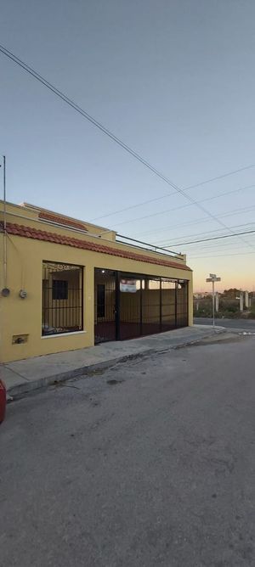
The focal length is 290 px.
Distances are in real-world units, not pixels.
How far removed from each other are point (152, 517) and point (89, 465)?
931mm

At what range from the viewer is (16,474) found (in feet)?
9.29

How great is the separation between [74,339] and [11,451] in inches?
239

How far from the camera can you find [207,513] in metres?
2.26

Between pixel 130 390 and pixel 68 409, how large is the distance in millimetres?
1393

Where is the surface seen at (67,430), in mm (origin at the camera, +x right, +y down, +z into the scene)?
(-781, 1922, 3781)

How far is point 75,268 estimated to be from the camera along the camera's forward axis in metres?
13.2

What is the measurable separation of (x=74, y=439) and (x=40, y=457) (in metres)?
0.50

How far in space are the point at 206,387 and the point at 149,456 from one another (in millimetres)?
2810

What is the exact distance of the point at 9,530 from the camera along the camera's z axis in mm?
2123

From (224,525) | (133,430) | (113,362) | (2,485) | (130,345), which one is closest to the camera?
(224,525)

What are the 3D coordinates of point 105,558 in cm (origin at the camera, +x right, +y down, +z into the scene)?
(-14, 177, 186)

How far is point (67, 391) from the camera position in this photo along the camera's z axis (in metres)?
5.48

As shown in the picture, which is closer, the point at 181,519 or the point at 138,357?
the point at 181,519

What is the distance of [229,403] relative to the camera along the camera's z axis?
4.73 m

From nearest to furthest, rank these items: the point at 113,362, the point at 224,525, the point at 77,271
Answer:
the point at 224,525 < the point at 113,362 < the point at 77,271

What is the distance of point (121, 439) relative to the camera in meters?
3.54

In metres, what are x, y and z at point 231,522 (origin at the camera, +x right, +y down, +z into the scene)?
(0.78, 1.79, 2.17)

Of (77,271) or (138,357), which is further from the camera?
(77,271)

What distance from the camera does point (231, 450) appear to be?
3234 mm

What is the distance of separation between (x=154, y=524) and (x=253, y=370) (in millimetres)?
5678

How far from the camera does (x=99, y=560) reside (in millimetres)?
1851

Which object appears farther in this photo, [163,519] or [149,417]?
[149,417]
